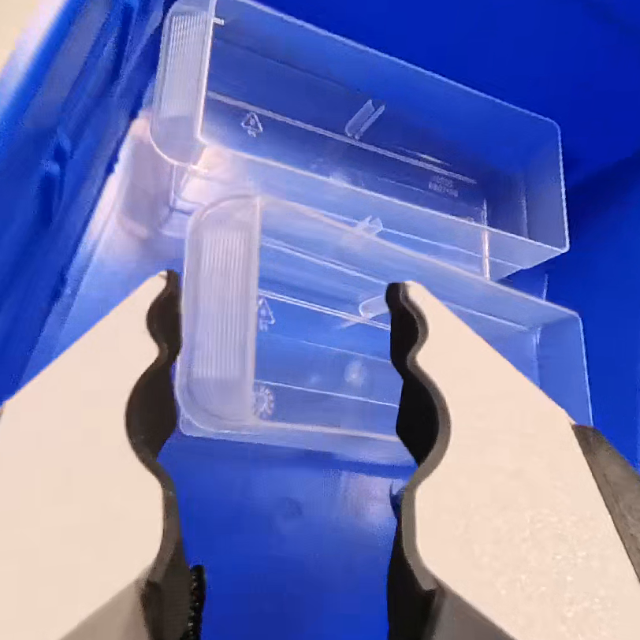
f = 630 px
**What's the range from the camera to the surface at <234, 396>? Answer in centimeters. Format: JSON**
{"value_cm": 16}

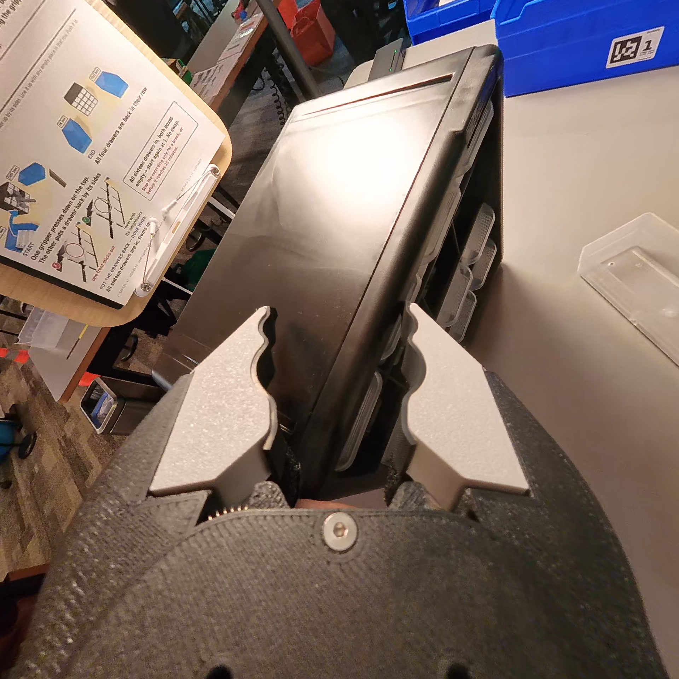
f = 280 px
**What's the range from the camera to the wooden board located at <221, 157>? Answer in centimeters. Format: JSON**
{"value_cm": 43}

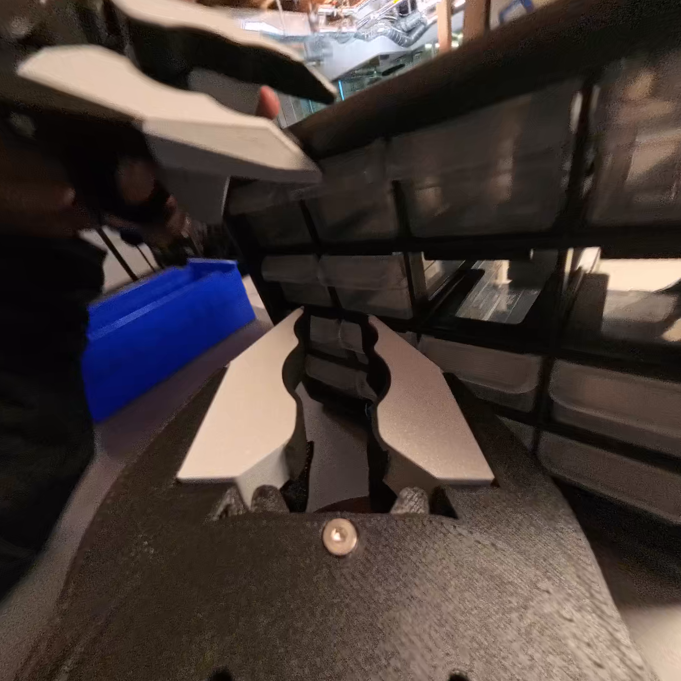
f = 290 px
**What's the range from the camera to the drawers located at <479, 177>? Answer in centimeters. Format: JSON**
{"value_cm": 9}

